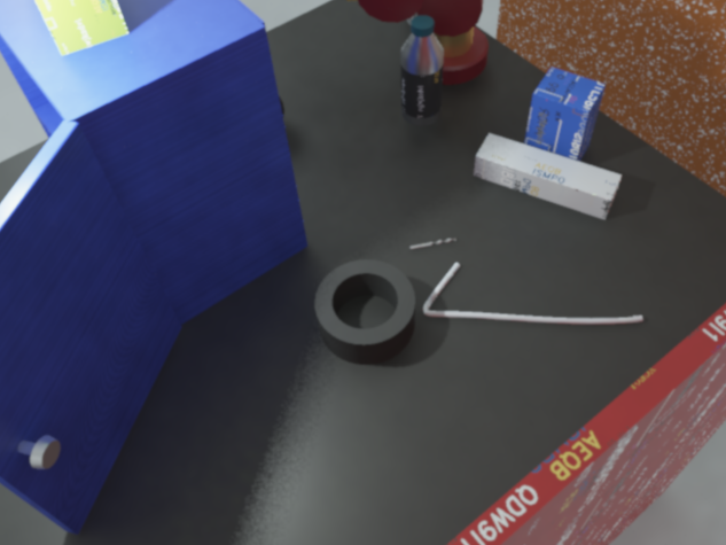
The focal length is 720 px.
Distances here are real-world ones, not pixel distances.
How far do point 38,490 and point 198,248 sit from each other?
0.950 feet

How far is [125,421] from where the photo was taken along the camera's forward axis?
79.1 cm

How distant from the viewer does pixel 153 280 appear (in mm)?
785

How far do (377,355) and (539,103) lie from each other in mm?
391

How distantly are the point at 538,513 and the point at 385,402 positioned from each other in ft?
1.215

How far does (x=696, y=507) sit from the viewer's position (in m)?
1.515

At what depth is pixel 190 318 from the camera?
887 mm

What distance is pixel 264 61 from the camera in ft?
2.269

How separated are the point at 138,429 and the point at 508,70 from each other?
29.40 inches

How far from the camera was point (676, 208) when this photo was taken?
3.094 feet

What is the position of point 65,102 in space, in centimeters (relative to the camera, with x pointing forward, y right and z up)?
(61.9, -25.3, 14.5)

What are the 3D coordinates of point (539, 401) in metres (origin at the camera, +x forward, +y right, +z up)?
(0.800, 0.196, -0.142)

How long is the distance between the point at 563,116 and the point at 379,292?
0.330 meters

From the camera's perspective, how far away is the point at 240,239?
846mm

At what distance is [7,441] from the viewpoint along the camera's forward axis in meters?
0.603

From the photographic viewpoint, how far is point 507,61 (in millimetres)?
1128

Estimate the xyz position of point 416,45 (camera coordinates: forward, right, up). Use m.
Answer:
(0.956, 0.072, 0.302)
